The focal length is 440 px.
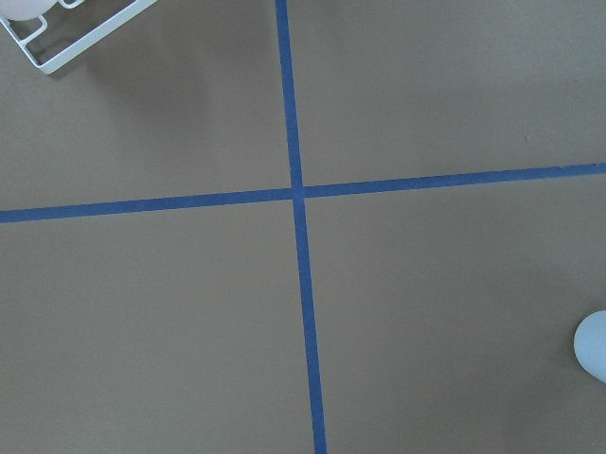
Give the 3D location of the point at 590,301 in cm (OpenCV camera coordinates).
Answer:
(25.0, 6.3, 38.3)

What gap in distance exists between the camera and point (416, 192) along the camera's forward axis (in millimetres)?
383

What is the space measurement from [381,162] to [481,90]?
11.1 cm

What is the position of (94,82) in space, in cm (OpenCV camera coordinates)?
(-18.0, -12.6, 37.7)

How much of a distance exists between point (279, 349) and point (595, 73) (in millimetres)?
374

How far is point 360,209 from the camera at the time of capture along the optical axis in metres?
0.380

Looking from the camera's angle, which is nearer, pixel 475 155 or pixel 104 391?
pixel 104 391

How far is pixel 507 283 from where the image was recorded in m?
0.381

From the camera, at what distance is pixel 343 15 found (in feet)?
1.277

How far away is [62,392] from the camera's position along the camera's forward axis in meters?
0.361

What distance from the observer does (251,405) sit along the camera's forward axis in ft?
1.202

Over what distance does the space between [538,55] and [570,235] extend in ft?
0.536

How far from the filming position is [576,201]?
38.7 cm

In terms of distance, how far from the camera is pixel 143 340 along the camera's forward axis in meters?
0.366

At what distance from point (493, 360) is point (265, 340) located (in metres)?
0.196

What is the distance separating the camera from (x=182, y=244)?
0.372 metres

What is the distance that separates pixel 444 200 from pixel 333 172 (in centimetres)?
9.9

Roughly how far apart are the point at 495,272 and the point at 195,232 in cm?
26.0

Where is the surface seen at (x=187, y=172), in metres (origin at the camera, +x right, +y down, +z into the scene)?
(-0.099, -0.049, 0.376)
